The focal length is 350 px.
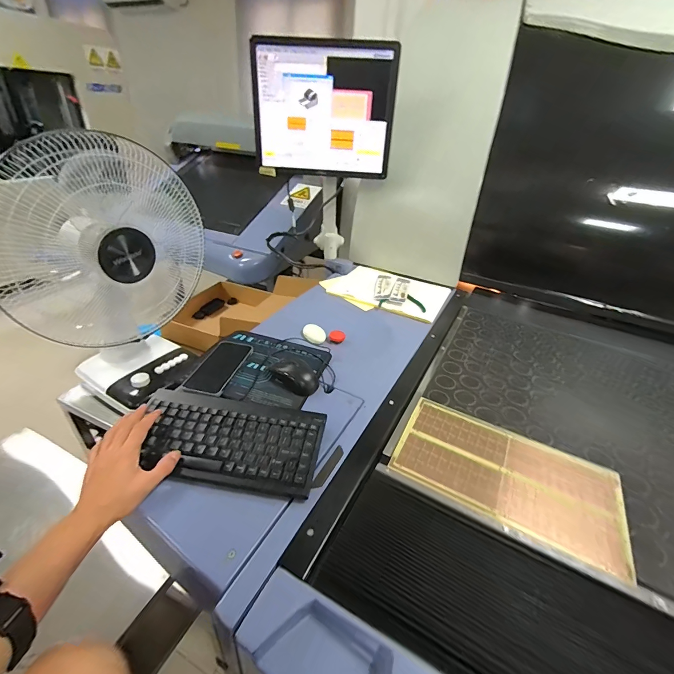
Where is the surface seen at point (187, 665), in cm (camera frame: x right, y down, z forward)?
(-43.0, 94.6, 101.6)

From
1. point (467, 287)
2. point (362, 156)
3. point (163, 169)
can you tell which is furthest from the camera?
point (467, 287)

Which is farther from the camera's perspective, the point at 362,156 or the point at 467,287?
the point at 467,287

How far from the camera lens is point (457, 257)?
3.613 ft

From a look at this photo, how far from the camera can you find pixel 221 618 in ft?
1.209

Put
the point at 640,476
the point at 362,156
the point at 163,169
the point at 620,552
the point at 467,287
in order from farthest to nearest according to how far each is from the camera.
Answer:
the point at 467,287 → the point at 362,156 → the point at 163,169 → the point at 640,476 → the point at 620,552

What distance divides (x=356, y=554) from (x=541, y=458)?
34.3 centimetres

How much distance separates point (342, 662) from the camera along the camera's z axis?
0.370m

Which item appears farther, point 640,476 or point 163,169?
point 163,169

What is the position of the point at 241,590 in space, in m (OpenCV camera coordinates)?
(-0.106, 0.280, 0.390)

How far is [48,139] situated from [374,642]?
3.341ft

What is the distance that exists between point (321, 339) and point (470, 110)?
0.812 meters

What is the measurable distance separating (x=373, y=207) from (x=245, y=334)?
2.085ft

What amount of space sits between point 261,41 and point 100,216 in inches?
23.17

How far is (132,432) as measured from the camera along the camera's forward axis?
19.46 inches

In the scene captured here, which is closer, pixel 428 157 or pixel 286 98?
pixel 286 98

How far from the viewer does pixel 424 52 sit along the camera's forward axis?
3.966 ft

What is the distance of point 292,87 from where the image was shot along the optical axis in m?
0.932

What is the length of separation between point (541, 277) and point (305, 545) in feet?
6.780

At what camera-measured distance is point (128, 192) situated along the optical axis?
853 mm

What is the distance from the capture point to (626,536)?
0.468 meters

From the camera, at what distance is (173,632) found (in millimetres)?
729

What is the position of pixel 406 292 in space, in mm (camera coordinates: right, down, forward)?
(206, -133, 1048)
